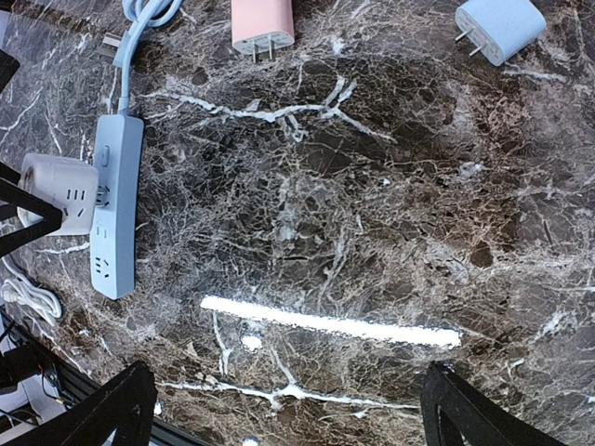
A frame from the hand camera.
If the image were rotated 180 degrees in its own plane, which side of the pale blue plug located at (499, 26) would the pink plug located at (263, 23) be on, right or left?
right
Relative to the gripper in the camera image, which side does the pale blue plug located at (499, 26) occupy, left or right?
right
